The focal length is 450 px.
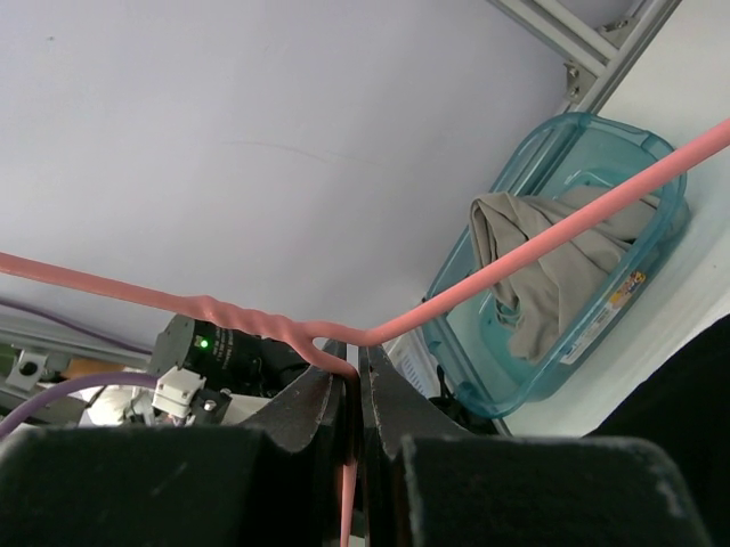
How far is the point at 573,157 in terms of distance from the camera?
2.038 ft

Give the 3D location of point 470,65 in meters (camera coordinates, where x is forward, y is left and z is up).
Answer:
(0.604, -0.144, 0.289)

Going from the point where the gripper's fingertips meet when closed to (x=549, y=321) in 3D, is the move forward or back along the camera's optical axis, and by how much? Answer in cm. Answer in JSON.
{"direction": "forward", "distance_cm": 35.1}

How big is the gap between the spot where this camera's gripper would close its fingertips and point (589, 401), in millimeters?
453

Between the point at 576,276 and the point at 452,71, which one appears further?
the point at 452,71

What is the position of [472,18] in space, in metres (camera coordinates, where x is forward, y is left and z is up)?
(0.568, -0.138, 0.332)

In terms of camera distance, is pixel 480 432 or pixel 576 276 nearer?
pixel 576 276

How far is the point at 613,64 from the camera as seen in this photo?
1.931 feet

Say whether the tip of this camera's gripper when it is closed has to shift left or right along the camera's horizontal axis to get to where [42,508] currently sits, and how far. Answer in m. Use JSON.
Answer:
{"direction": "left", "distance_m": 0.018}

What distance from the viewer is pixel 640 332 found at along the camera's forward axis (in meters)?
0.474

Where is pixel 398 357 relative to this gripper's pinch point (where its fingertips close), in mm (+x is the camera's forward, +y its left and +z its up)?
(707, -68, -132)

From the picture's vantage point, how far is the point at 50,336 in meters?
0.690

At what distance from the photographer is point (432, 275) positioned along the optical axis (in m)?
0.820

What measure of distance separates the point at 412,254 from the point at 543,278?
0.978 ft

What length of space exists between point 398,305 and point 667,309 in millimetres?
463

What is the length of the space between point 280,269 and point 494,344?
359 millimetres

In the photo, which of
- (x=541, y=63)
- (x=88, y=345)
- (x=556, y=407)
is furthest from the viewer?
(x=88, y=345)

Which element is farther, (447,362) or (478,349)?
(478,349)

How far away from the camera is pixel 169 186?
623 millimetres

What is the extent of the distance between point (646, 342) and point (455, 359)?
261 mm

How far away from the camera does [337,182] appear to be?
2.200ft

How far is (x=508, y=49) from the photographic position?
1.974 feet

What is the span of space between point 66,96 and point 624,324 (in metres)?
0.704

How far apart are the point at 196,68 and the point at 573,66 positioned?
0.495 metres

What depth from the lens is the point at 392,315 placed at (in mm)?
858

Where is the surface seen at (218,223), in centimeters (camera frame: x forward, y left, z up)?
(67.2, 22.0, 8.1)

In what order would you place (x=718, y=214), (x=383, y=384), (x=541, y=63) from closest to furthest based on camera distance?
(x=383, y=384)
(x=718, y=214)
(x=541, y=63)
